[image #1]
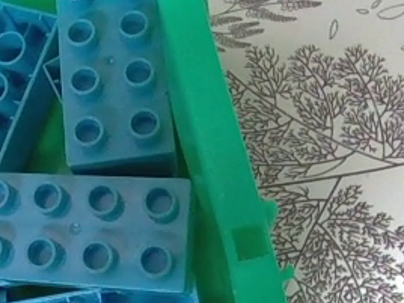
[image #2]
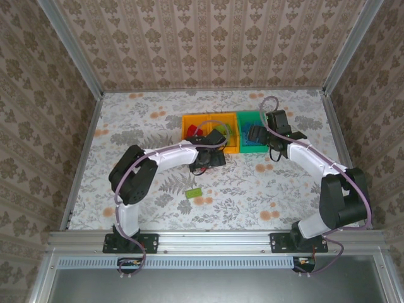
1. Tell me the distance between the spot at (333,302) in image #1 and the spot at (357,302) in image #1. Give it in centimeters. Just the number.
0.7
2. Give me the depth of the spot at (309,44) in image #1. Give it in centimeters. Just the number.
22.2
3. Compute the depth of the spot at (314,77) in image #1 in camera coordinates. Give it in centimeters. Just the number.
21.8
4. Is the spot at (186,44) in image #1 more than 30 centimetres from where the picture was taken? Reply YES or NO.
NO
